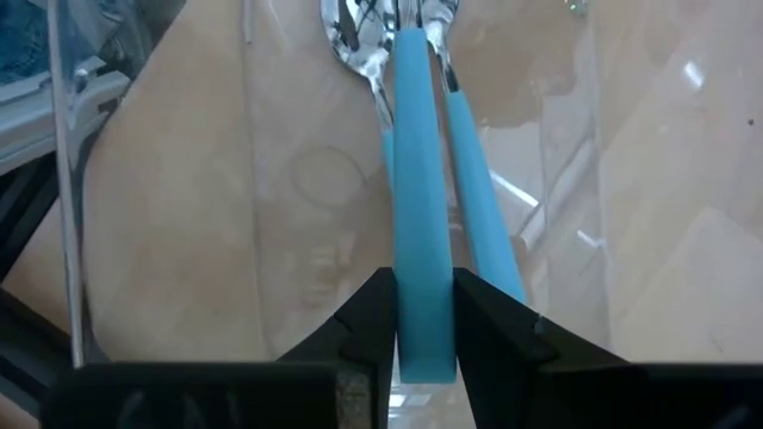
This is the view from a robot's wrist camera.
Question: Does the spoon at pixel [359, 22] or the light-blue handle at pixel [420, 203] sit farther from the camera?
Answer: The spoon.

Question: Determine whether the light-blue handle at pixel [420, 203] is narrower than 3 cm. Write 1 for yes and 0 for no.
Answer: 1

